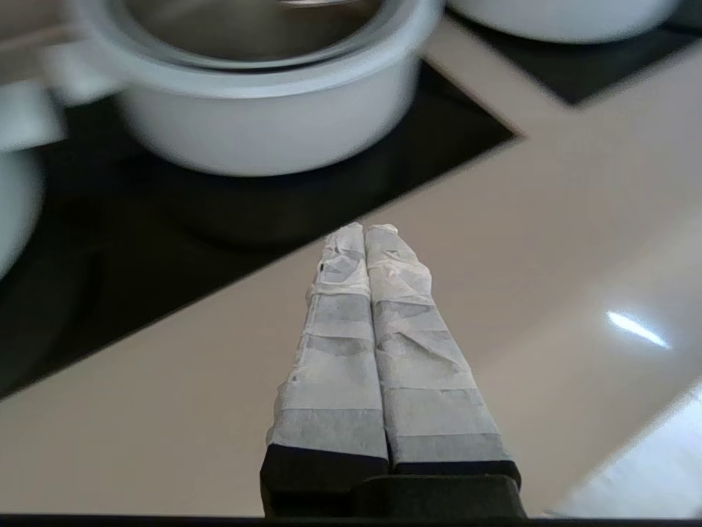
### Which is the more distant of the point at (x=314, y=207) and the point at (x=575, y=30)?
The point at (x=575, y=30).

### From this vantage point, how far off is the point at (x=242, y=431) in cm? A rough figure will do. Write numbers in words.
Thirty-four centimetres.

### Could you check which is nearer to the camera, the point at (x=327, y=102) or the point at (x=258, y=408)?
The point at (x=258, y=408).

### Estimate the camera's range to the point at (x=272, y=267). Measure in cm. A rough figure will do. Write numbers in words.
Forty-one centimetres.

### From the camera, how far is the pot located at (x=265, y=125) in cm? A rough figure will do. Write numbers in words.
Forty-one centimetres.

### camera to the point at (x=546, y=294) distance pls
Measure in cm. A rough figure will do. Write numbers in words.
Forty-two centimetres.

